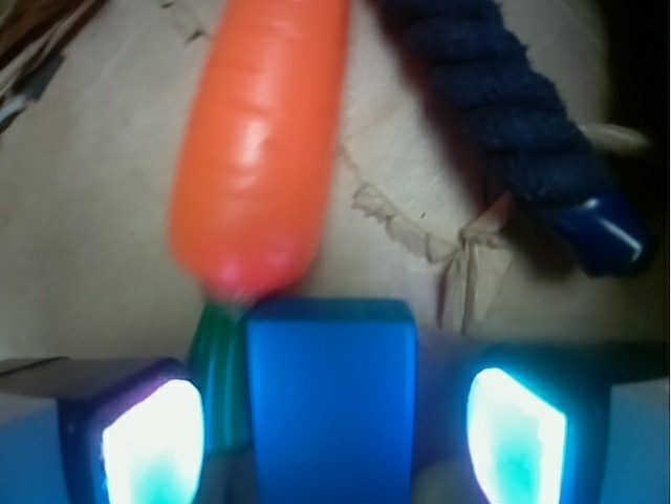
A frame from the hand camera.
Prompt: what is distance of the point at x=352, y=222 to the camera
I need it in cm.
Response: That's 9.4 centimetres.

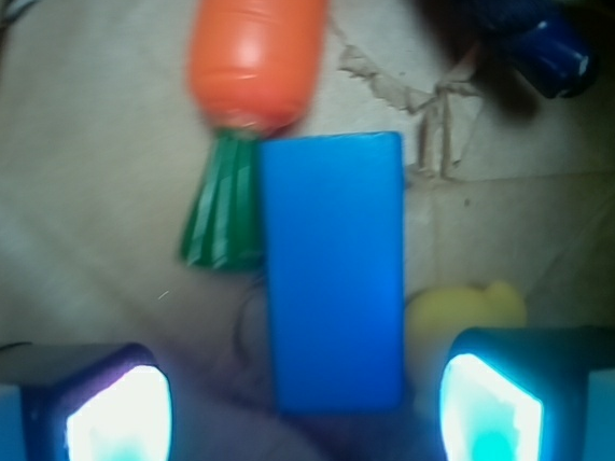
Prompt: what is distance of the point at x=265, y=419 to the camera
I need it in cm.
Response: That's 11.5 centimetres.

